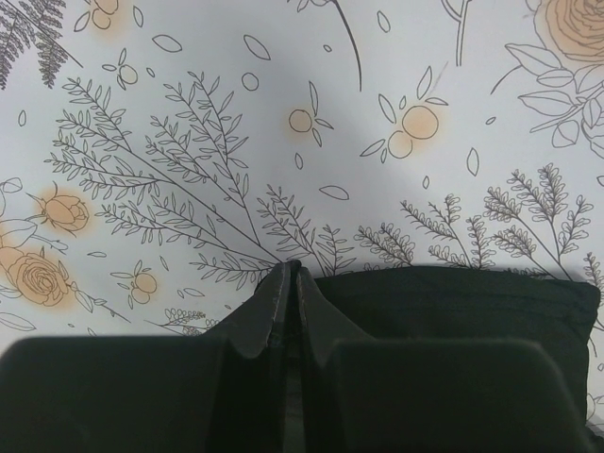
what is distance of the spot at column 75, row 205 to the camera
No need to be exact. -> 15 centimetres
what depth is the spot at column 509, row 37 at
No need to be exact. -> 12 centimetres
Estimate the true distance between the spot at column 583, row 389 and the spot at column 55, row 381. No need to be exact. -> 20 centimetres
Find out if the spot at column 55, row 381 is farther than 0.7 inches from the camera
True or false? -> true
